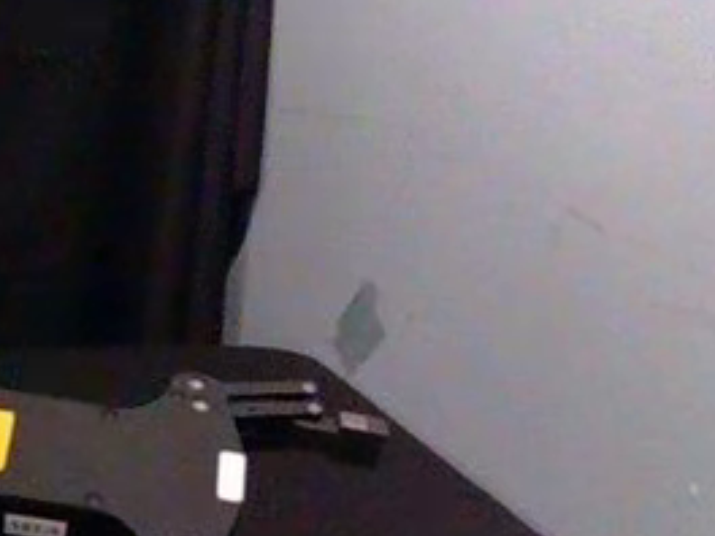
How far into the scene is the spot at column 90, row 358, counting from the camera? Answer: 31.0in
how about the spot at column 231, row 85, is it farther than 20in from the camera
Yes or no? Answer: Yes
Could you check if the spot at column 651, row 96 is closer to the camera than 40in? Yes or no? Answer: Yes
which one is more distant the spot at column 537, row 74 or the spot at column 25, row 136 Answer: The spot at column 25, row 136
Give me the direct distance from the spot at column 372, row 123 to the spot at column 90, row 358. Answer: 10.6in
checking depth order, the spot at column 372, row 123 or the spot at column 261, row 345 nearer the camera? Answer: The spot at column 372, row 123
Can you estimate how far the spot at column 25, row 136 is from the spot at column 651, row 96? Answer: 21.3in
